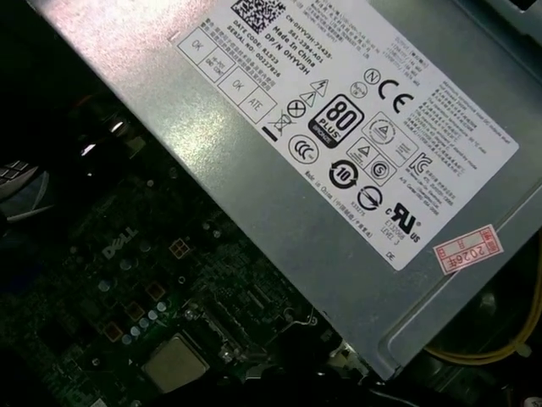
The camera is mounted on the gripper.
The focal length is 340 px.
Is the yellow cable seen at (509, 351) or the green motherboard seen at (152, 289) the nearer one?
The yellow cable.
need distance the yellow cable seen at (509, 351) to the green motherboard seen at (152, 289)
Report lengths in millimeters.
Approximately 194 millimeters.
